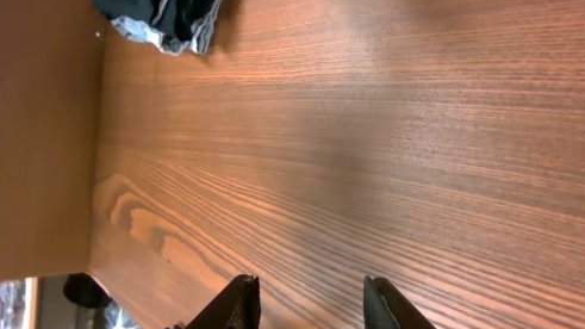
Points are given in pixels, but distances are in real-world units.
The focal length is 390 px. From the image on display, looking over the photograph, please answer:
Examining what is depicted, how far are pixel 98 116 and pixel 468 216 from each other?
79.4 cm

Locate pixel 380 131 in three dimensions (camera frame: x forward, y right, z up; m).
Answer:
(0.326, 0.075, 0.028)

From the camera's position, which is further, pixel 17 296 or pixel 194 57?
pixel 17 296

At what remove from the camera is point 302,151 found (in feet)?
1.29

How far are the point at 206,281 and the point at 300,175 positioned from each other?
0.22m

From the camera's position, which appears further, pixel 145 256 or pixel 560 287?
pixel 145 256

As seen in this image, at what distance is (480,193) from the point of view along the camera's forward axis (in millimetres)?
266

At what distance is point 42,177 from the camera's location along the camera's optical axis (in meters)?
0.79

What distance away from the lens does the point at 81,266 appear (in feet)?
2.83

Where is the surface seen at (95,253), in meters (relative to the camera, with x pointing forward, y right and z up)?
(0.825, -0.407, -0.184)

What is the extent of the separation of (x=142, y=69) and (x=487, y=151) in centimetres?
59.3

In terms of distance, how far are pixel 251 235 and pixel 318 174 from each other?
0.12 m

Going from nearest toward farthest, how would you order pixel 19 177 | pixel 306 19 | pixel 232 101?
pixel 306 19 < pixel 232 101 < pixel 19 177

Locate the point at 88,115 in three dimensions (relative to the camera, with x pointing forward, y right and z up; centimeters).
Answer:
(83.2, -43.0, 10.5)

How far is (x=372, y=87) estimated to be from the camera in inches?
13.08

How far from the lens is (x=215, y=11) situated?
1.625ft

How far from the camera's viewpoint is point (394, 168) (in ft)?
1.04

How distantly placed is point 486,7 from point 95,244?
832mm

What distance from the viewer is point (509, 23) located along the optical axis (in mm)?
252

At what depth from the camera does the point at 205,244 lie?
0.52 meters

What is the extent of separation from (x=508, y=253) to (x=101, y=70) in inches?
32.99

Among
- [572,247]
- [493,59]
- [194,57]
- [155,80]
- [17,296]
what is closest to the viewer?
[572,247]

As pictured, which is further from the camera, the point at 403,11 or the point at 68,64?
the point at 68,64
